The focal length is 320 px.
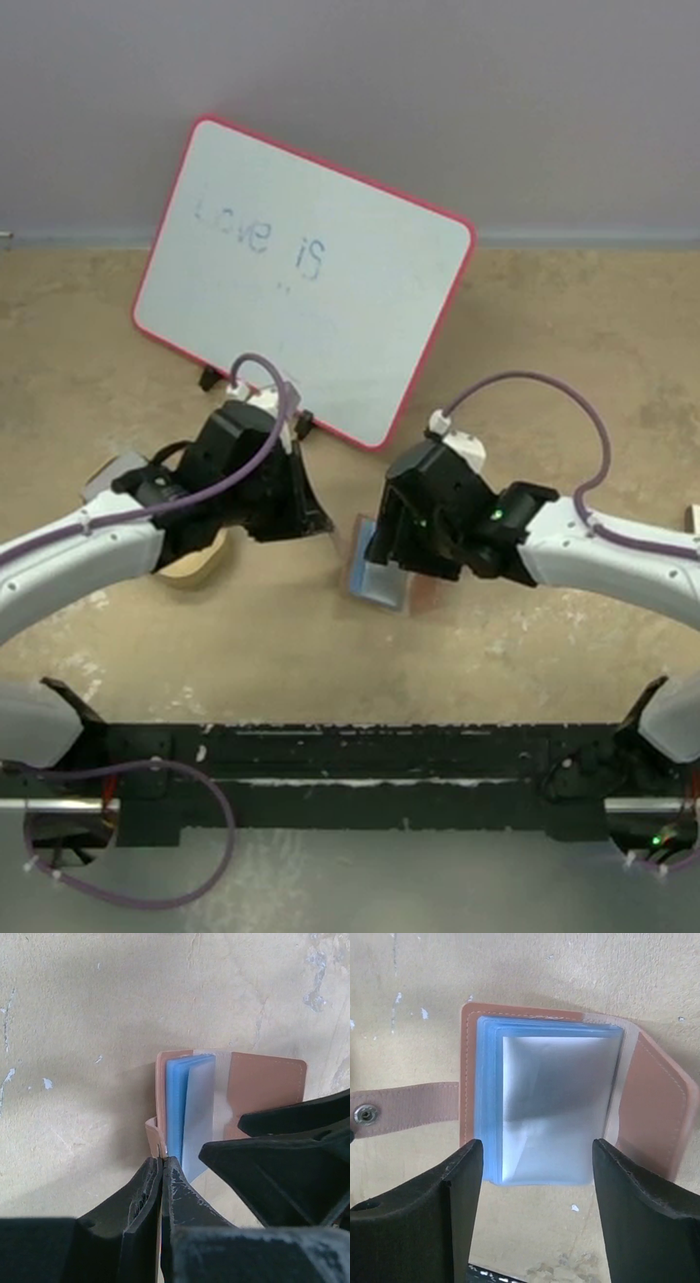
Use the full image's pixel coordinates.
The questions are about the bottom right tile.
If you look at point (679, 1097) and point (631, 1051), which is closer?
point (679, 1097)

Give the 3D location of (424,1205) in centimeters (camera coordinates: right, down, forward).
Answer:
(-2.4, 2.3, 7.6)

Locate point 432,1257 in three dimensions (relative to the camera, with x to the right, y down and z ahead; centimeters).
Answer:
(-2.3, 3.8, 7.9)

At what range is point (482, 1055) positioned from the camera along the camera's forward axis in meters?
0.150

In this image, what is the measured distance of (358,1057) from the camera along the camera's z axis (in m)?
0.252

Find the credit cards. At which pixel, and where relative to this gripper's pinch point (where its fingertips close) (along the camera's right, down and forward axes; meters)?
(553,1100), offset (0.009, -0.021, 0.012)

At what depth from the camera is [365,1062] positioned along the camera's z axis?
250 millimetres

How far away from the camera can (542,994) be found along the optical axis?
0.169m

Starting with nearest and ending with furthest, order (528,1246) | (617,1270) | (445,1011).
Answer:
(617,1270) → (445,1011) → (528,1246)

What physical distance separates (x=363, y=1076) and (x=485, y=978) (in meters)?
0.140

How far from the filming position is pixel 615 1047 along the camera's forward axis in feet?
0.502

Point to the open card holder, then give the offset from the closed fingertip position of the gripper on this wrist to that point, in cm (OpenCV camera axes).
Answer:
(656, 1108), offset (4.8, -1.8, -2.3)

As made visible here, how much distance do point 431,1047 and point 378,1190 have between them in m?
0.179

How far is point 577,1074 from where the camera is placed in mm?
156

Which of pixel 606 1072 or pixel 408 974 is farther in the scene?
pixel 408 974

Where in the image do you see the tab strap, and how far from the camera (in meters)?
[415,1108], 0.155 meters

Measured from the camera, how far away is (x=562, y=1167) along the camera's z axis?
17.9cm

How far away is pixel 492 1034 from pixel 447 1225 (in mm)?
86

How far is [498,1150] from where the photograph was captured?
0.170m

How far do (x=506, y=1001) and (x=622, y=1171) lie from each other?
121 millimetres
